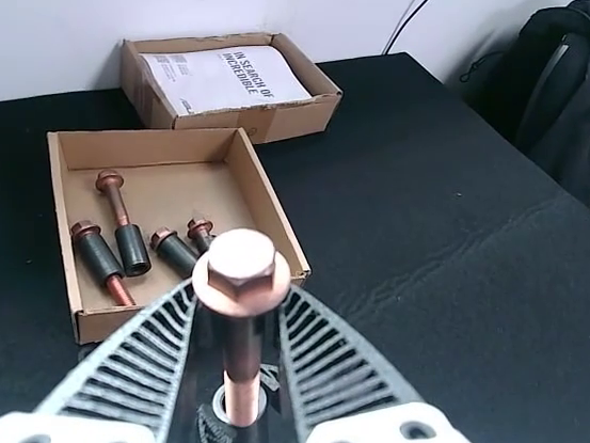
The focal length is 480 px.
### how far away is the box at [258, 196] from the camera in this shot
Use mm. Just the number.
391

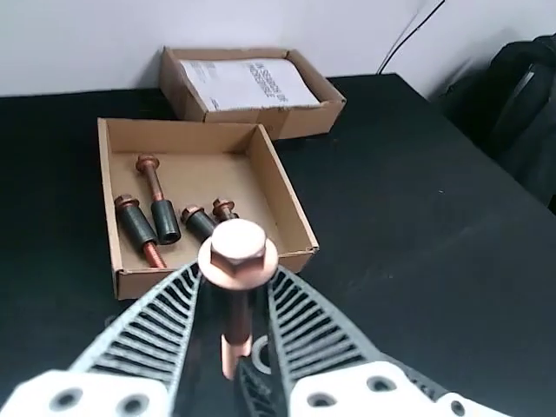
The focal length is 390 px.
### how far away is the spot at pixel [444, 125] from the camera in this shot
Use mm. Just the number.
639

